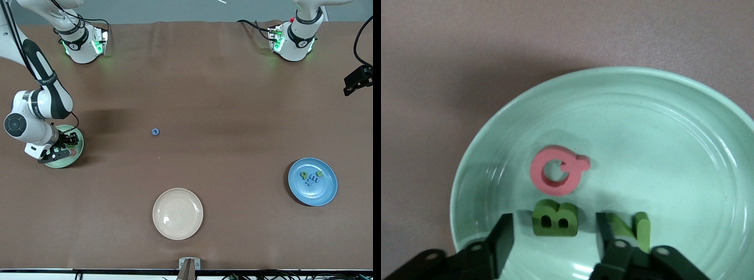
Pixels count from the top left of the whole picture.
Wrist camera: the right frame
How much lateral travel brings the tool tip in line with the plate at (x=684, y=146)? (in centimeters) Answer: Looks like 8.2 centimeters to the right.
